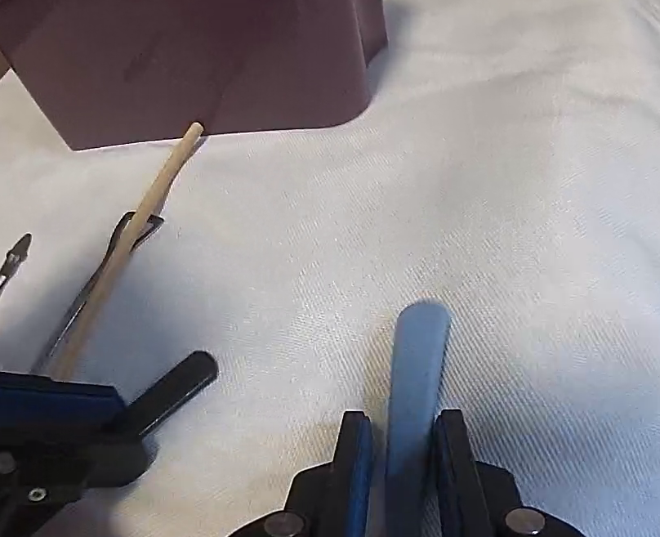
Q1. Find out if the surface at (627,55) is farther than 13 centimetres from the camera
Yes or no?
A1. yes

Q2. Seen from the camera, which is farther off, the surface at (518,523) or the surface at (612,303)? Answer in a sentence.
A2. The surface at (612,303) is farther.

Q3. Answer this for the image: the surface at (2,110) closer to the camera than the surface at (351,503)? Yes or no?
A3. no

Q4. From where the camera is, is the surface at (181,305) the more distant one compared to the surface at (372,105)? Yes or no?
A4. no

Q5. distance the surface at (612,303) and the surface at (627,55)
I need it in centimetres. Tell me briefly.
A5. approx 13.7 centimetres

